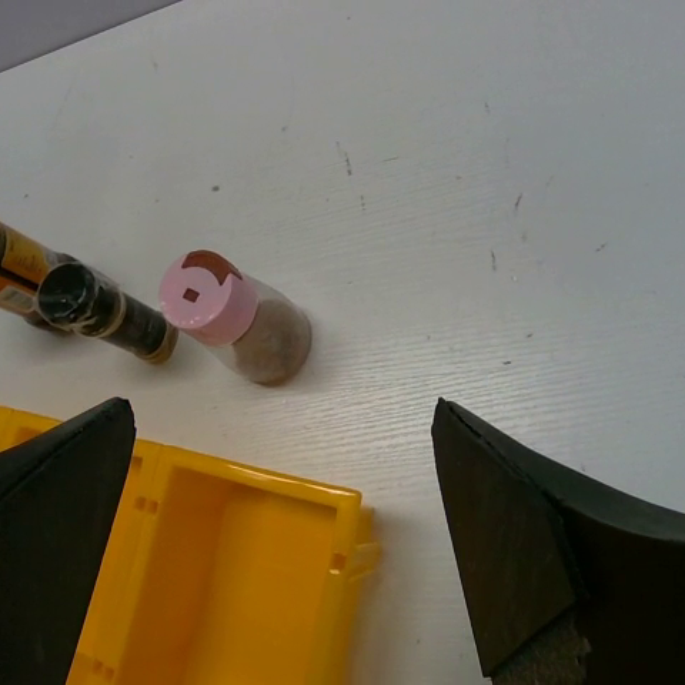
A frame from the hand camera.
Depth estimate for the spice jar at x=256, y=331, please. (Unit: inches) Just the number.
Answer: 13.1
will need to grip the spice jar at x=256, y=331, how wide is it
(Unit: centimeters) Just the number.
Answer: 4.9
